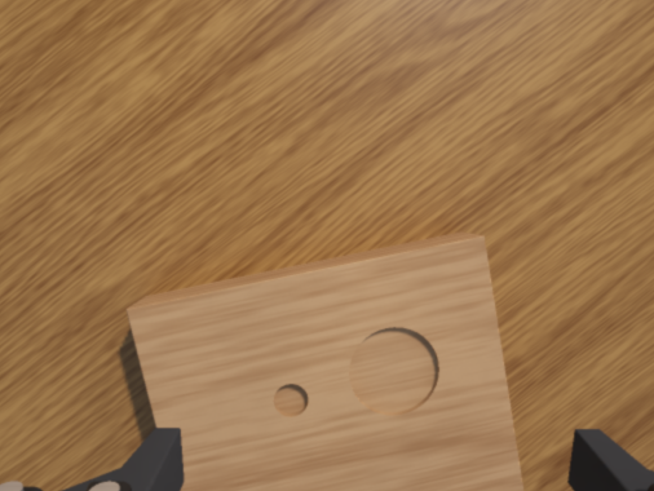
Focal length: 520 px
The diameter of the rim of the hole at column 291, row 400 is 1.7 centimetres.
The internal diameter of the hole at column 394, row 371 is 4.5 centimetres.
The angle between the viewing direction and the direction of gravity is 6°.
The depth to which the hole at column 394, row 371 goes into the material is 0.4 centimetres.
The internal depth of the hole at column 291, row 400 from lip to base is 0.4 centimetres.
